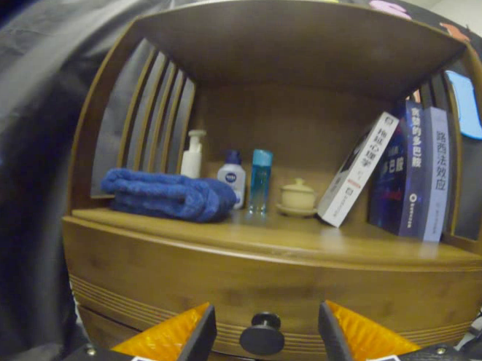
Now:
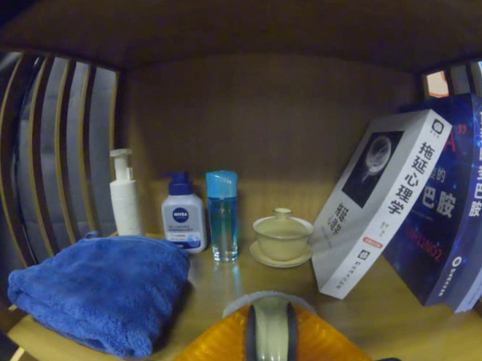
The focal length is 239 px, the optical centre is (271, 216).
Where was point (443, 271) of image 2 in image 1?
[405, 205]
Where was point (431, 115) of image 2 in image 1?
[384, 114]
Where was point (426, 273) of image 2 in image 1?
[396, 213]
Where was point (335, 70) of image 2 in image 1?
[338, 100]
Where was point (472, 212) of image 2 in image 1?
[414, 164]
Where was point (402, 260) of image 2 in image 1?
[382, 216]
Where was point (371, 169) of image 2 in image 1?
[355, 152]
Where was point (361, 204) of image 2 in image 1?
[347, 170]
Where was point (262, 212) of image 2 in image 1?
[286, 184]
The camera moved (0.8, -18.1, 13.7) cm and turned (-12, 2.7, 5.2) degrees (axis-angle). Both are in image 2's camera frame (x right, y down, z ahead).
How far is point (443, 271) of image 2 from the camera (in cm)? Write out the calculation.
Same point in image 1: (405, 205)
Lens distortion: too large to triangulate
Estimated depth ≈ 20.0 cm
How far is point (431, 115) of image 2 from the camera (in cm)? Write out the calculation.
Same point in image 1: (384, 114)
Lens distortion: too large to triangulate
Estimated depth ≈ 17.4 cm
